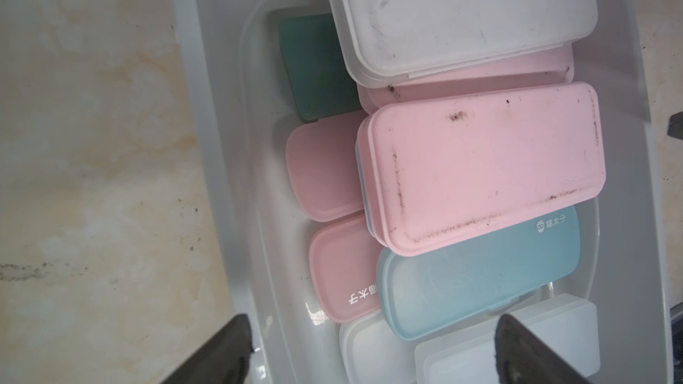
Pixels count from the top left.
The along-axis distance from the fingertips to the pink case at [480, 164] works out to 9.4 cm.
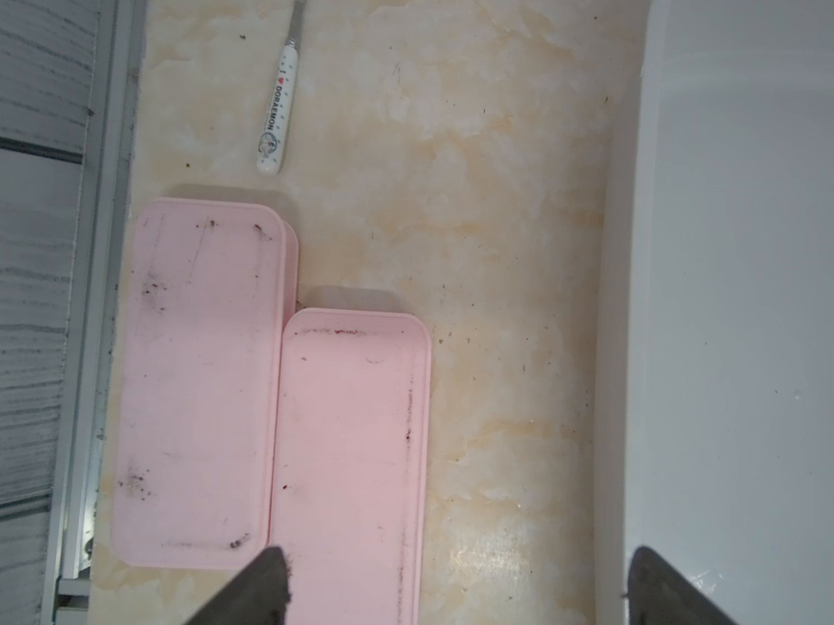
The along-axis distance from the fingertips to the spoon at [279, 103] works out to 23.0 cm.
